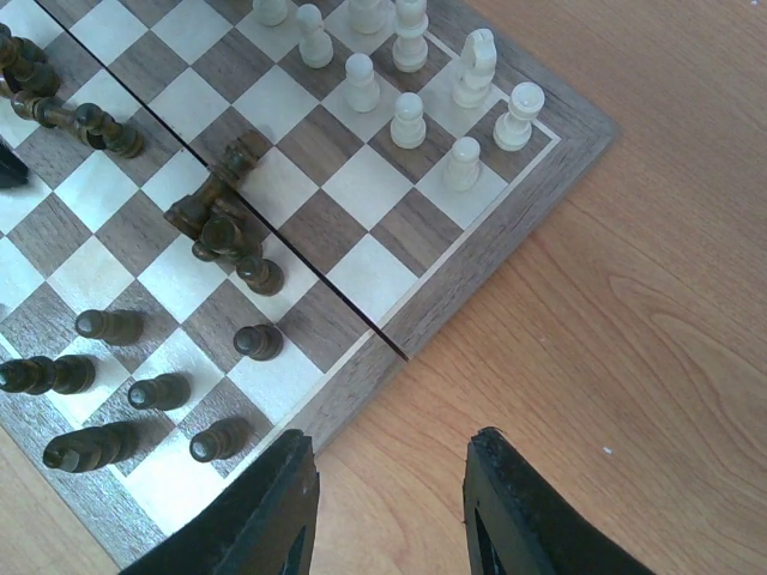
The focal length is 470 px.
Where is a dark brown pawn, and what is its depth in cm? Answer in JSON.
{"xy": [165, 392], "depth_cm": 18.5}
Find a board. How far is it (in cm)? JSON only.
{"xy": [385, 250], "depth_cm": 20.8}
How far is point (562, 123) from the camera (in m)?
0.216
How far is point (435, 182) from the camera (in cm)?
21.3
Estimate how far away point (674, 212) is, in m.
0.232
